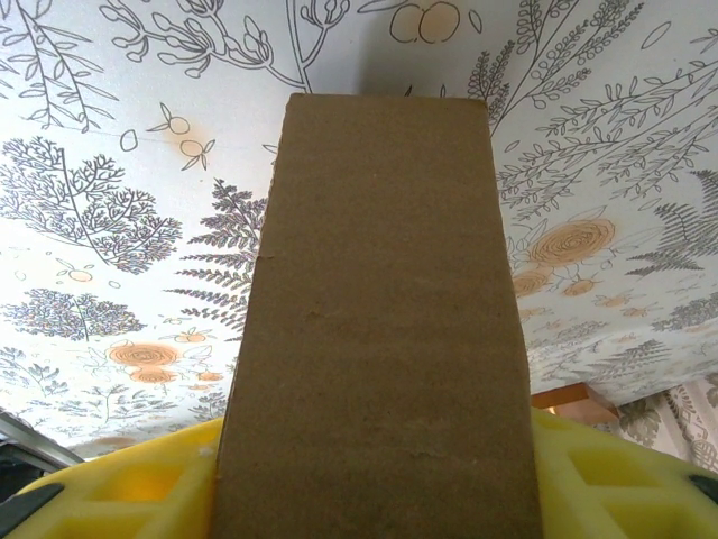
the point at column 588, row 87 camera distance:
130mm
the point at column 647, row 206 range from camera:
188mm
less depth (the point at column 120, row 419 vs the point at column 553, row 420):
The point at column 553, row 420
camera range to the point at column 377, row 311:
80mm
estimated depth of the point at column 143, row 47:
105mm
the point at column 307, row 336 distance to camera:
78mm
real distance the point at column 143, row 47 to the point at column 120, row 419:
375mm
